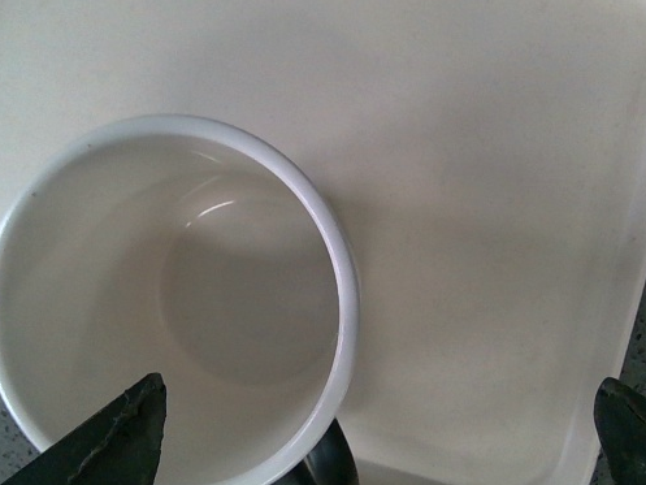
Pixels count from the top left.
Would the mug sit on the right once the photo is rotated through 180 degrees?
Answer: yes
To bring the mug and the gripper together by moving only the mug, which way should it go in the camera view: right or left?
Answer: right
